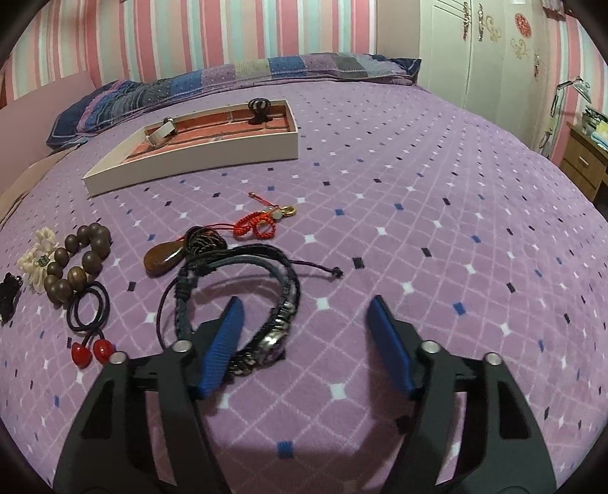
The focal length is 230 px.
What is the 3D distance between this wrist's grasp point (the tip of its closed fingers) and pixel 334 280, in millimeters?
23

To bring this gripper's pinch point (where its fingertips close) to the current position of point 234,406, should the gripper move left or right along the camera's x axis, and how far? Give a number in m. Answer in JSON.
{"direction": "left", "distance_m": 0.032}

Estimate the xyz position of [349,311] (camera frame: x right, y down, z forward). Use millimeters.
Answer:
(24, 37, 119)

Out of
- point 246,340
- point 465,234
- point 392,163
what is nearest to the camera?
point 246,340

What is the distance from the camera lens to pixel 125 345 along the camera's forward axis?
0.329ft

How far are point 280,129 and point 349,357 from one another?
357mm

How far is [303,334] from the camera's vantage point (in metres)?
0.111

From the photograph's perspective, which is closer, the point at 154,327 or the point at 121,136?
the point at 154,327

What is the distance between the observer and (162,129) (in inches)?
13.71

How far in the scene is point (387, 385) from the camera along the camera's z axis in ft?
0.290

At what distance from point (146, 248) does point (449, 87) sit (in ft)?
5.256

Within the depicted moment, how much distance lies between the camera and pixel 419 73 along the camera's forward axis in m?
0.935

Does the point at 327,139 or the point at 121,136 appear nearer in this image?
the point at 327,139

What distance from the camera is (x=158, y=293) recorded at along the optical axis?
0.130 meters

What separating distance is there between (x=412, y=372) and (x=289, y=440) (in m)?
0.060

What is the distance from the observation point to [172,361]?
0.062m

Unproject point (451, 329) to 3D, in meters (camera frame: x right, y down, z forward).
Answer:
(0.081, 0.048, 0.103)

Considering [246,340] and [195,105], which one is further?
[195,105]

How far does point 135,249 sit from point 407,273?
0.678ft

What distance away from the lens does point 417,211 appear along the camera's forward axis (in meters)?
0.181

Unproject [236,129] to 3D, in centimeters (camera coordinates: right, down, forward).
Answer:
(-12.0, -20.2, 37.5)

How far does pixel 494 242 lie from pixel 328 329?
156mm

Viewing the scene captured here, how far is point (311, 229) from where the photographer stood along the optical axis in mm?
169

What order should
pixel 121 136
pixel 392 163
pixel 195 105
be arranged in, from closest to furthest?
1. pixel 392 163
2. pixel 121 136
3. pixel 195 105

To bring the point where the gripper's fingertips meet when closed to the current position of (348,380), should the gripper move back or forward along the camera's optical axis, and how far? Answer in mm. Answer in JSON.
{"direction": "back", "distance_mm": 37}

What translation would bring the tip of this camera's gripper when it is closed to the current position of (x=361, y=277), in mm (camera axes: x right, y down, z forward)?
(33, -16, 7)
